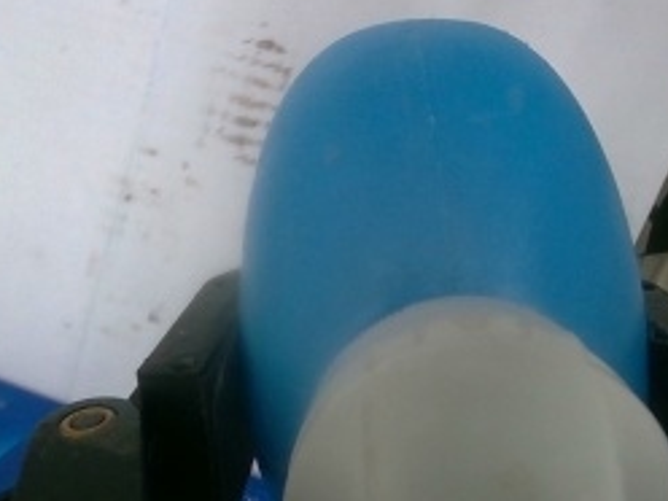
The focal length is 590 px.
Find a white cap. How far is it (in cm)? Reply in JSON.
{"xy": [486, 478], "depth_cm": 5.4}
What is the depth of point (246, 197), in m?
0.349
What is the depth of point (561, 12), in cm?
31.8
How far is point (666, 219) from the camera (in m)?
0.550
